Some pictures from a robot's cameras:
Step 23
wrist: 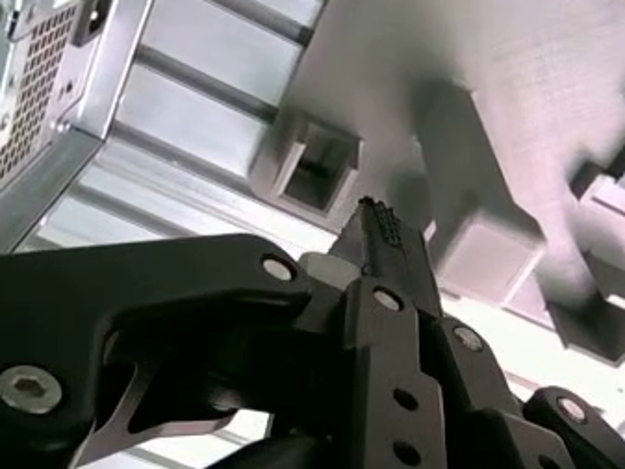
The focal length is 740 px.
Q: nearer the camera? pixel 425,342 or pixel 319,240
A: pixel 425,342
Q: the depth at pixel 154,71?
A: 35.0 cm
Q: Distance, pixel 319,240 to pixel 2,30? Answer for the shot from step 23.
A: 23.4 cm
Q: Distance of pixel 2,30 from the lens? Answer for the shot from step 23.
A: 17.1 cm
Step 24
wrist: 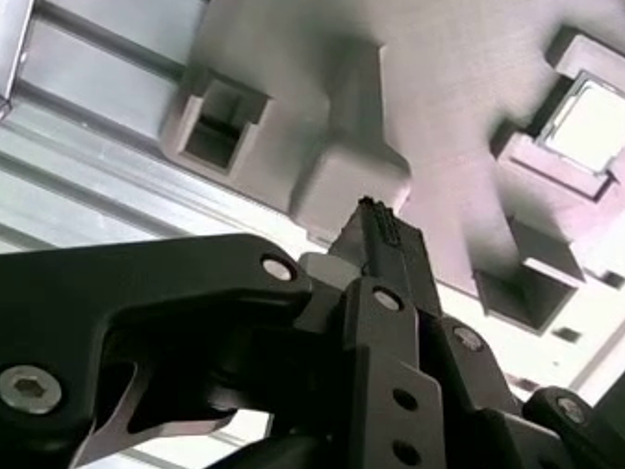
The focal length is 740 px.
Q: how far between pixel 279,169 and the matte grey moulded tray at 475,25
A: 11.2 cm
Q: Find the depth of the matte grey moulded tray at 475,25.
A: 32.6 cm
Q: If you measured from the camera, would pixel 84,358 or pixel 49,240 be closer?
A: pixel 84,358
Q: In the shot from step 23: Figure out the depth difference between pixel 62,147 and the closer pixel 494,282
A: 10.5 cm
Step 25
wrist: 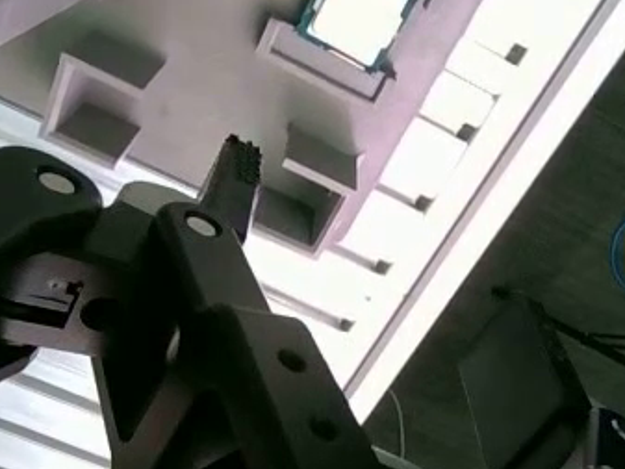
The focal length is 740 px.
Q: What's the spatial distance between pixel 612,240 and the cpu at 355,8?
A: 112.9 cm
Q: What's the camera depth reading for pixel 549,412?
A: 12.9 cm
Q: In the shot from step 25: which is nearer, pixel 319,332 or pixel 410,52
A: pixel 410,52
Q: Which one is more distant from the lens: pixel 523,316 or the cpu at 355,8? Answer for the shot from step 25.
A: the cpu at 355,8
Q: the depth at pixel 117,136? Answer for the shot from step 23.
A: 36.6 cm
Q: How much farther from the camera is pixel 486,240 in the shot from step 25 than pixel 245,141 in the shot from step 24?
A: 5.2 cm
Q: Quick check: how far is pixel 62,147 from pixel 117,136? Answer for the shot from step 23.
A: 4.1 cm
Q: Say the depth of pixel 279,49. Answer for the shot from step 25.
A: 31.2 cm
